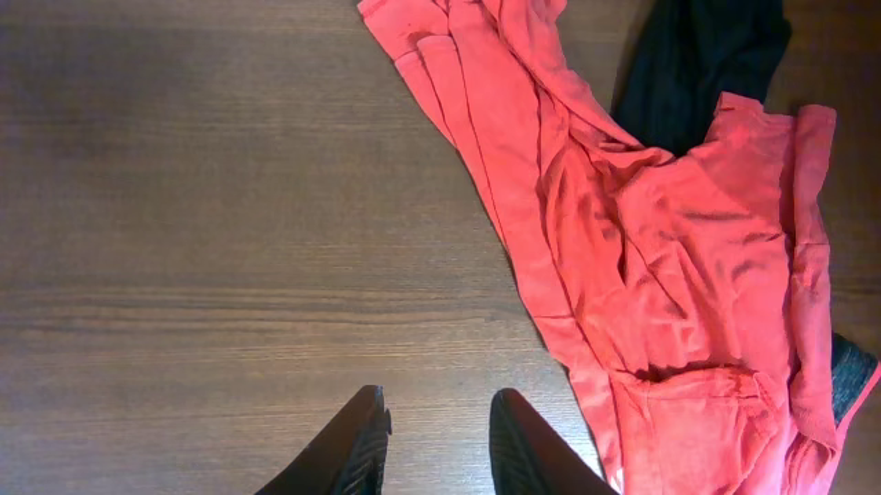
The left-right offset of the red cloth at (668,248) with respect to the end effector is 20.6 cm right.
In the gripper's forward direction, the gap from the tips to the red cloth measures 29.3 cm.
